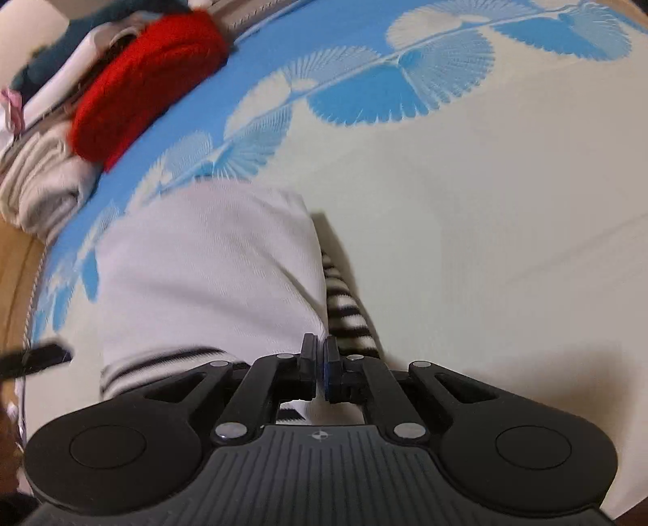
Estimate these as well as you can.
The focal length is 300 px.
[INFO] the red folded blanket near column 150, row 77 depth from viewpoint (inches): 23.7
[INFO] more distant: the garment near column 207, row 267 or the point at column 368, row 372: garment near column 207, row 267
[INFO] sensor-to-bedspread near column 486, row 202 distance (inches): 7.9
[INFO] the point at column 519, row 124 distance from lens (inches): 8.2
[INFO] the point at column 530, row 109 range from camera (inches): 8.2
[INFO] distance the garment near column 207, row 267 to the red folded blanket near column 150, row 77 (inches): 31.2
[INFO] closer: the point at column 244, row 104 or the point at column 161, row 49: point at column 244, row 104
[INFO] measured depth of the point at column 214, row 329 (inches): 6.4
